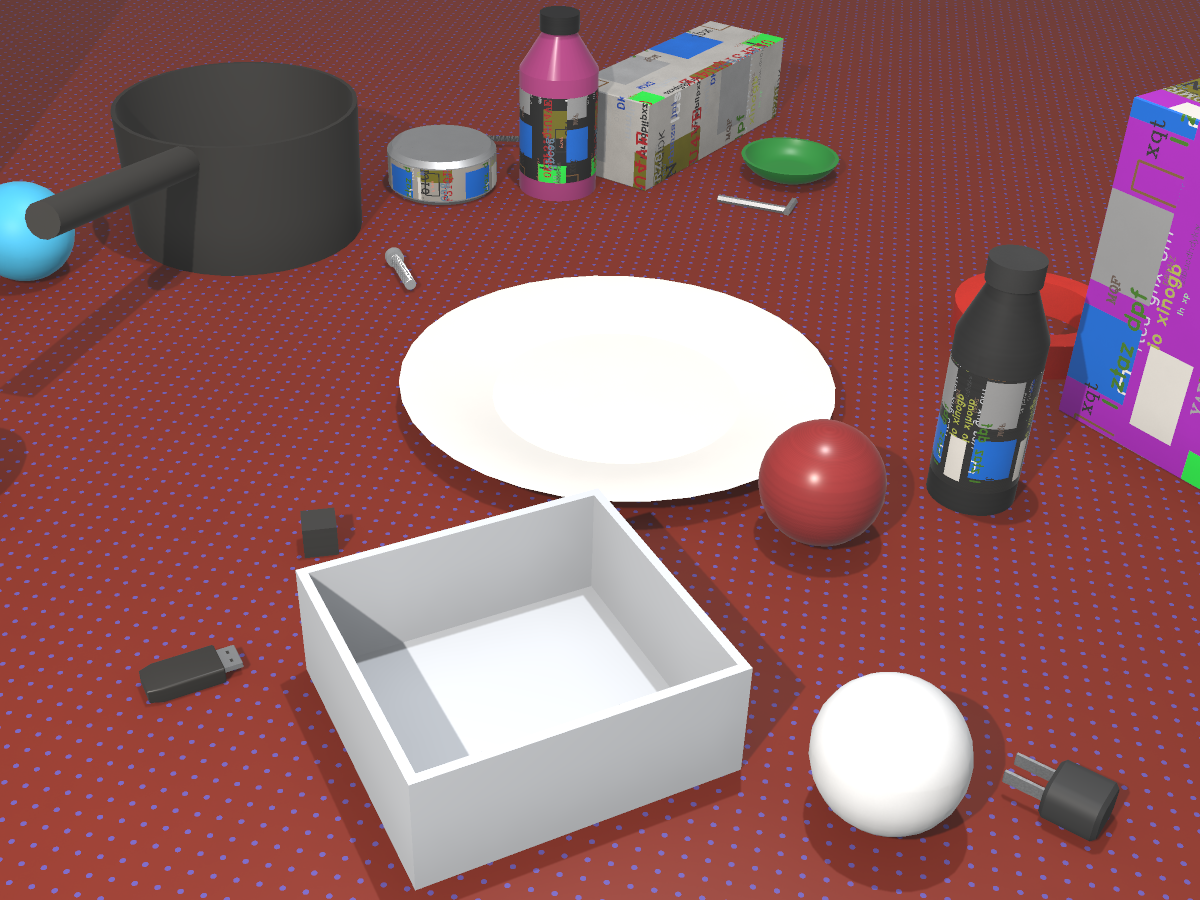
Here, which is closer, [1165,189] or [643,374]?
[1165,189]

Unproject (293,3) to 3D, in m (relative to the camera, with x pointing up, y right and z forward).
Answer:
(0.471, -0.323, 1.526)

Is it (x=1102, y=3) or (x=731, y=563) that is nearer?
(x=731, y=563)

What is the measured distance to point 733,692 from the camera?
603 mm

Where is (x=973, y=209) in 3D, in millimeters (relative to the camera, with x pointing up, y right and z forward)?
(189, 293, 1136)

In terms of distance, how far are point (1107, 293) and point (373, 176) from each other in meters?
0.587

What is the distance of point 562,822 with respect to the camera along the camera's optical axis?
0.595 meters

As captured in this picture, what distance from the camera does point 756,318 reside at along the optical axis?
94.3 centimetres

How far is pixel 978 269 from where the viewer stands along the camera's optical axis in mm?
1048

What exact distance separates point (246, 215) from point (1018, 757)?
2.047ft

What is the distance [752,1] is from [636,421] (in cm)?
87.3

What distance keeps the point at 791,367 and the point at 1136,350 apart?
201mm

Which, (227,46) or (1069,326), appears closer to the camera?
(1069,326)

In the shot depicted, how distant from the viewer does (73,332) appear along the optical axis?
93.5 cm

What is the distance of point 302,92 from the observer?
1.095 meters

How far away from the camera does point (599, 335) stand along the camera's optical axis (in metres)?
0.943

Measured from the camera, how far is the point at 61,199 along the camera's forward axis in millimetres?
815

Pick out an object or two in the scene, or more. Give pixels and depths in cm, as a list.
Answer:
- bolt (400, 267): 100.4 cm
- plug (188, 672): 66.2 cm
